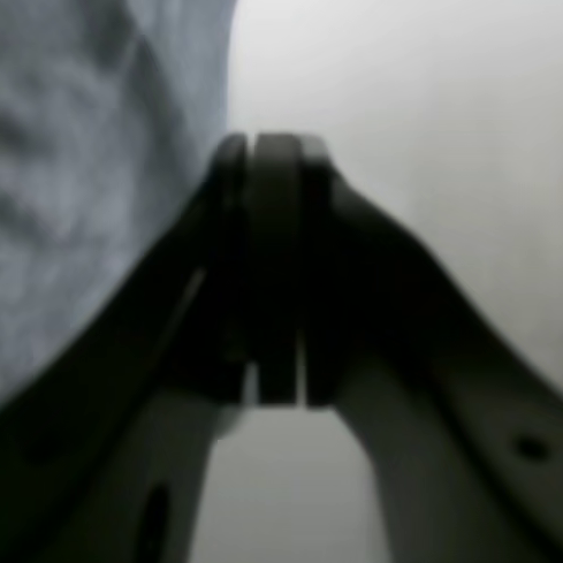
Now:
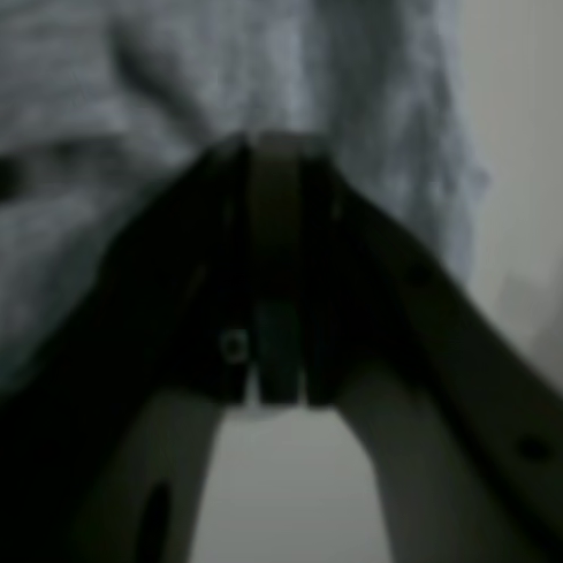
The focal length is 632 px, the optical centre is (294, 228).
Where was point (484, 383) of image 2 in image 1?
on the gripper
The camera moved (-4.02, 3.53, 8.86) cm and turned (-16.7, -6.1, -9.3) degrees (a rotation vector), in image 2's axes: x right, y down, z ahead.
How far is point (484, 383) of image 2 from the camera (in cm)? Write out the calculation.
In image 1: it moves with the camera, so can't triangulate
Estimated depth ≈ 6.5 cm
